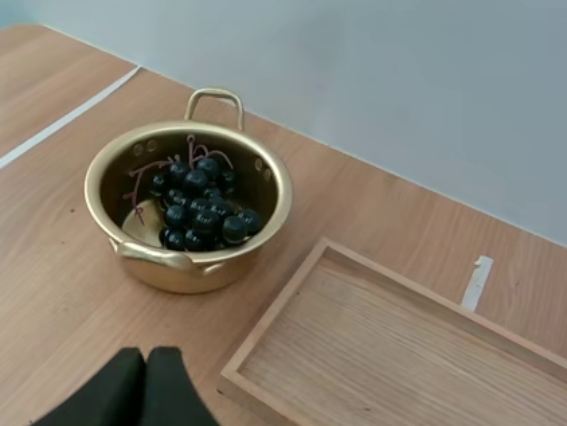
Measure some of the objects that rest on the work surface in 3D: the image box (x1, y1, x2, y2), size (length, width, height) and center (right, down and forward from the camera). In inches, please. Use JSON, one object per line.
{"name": "gold metal pot", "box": [85, 89, 293, 294], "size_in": [6.4, 6.4, 3.7], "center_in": [-3.2, -0.3, 16.9]}

